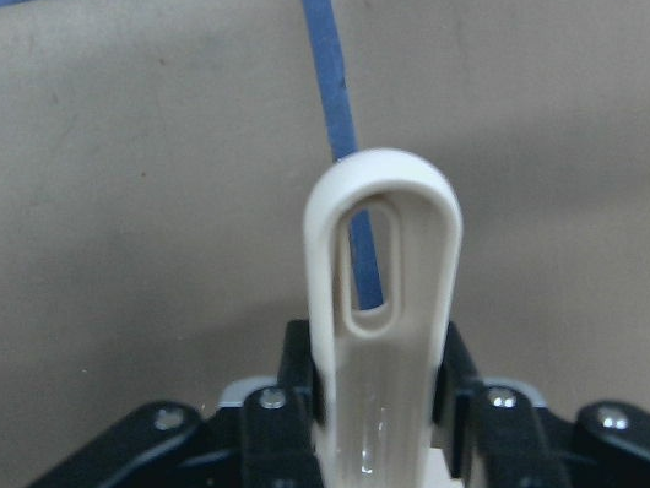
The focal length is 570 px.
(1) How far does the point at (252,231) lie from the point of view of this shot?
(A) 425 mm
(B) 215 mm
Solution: B
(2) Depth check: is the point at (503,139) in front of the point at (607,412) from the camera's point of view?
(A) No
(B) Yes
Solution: A
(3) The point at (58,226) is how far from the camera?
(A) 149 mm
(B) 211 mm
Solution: B
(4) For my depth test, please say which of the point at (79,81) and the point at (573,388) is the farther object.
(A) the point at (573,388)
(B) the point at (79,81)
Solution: A
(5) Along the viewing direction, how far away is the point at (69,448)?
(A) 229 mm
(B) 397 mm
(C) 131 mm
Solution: A
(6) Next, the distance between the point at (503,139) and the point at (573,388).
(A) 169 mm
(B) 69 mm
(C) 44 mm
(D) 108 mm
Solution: D
